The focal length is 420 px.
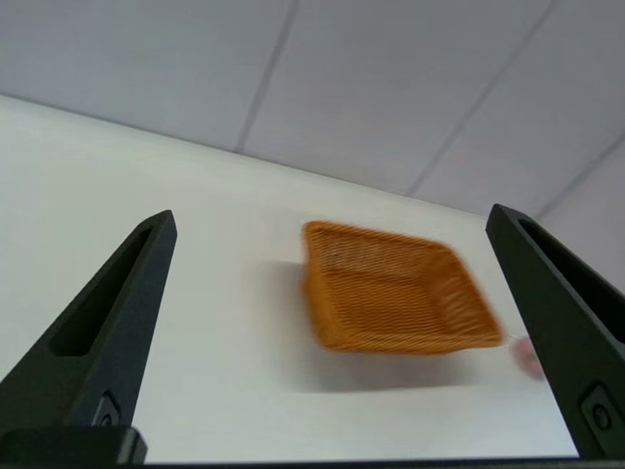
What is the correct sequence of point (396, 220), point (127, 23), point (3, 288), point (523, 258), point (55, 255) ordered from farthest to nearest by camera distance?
point (396, 220) → point (127, 23) → point (55, 255) → point (3, 288) → point (523, 258)

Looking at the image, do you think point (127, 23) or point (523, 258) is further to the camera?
point (127, 23)

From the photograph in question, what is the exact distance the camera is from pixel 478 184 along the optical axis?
927 mm

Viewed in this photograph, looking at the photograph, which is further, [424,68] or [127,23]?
[424,68]

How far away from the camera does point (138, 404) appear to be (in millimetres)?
395

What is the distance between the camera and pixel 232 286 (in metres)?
0.541

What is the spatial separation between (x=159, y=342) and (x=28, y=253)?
173mm

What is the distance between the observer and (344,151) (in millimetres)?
797

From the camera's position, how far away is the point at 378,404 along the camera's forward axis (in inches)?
20.33

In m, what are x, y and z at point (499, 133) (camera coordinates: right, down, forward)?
(0.363, -0.197, 0.822)

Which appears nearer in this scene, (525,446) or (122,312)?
(122,312)

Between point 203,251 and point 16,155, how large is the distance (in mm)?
268

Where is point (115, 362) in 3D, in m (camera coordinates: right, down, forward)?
(-0.038, 0.024, 0.079)

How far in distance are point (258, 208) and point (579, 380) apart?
0.604 m

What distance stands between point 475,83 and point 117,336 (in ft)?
2.539

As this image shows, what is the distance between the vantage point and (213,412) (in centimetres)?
42.1

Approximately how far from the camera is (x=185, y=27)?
576 millimetres

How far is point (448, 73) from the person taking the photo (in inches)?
27.69

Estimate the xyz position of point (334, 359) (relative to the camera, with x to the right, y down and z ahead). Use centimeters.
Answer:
(2.8, 16.1, 53.6)

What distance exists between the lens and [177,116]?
0.673 meters

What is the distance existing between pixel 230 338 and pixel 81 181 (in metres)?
0.290

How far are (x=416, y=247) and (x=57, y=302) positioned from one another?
46.8cm

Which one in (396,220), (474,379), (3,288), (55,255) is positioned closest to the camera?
(3,288)
